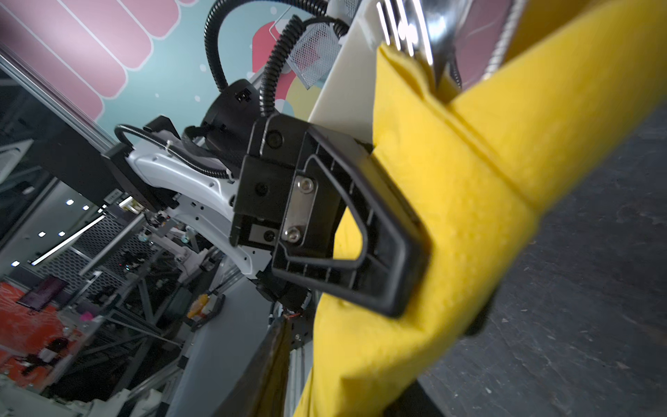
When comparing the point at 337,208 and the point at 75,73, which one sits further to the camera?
the point at 75,73

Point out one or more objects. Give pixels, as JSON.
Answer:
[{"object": "napkin", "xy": [451, 216]}]

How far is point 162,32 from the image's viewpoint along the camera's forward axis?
1.871ft

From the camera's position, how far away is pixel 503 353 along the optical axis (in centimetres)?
26.3

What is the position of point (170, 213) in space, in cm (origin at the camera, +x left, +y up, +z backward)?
(24.5, -2.1, -36.3)

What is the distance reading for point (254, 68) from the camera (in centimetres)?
61.9

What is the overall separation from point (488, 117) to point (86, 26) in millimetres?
871

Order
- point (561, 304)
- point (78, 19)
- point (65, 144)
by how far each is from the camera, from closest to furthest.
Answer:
point (561, 304), point (78, 19), point (65, 144)

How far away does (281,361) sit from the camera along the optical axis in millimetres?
80

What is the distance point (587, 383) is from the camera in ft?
0.699

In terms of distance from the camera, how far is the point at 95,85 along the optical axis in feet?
1.981

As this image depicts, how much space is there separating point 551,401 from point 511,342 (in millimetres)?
53

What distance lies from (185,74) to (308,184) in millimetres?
699

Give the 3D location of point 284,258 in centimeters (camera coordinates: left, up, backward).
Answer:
(1.9, -2.3, -9.9)

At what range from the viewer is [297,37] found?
0.131 metres

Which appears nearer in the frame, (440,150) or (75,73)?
(440,150)

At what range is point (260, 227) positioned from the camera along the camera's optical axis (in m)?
0.120

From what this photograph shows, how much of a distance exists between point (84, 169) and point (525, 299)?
107.5 cm
